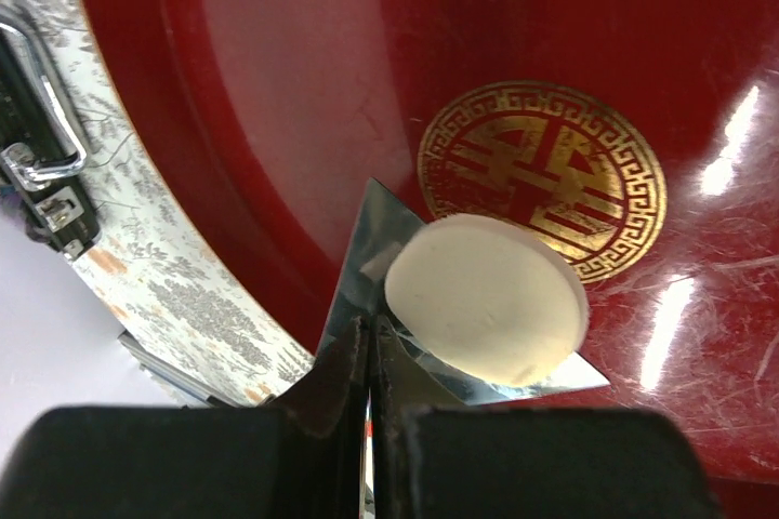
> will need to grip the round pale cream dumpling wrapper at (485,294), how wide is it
Approx. 5.2 cm
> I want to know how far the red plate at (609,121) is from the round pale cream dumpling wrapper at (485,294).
Approx. 5.1 cm
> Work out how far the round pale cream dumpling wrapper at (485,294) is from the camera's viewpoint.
Approx. 12.5 cm
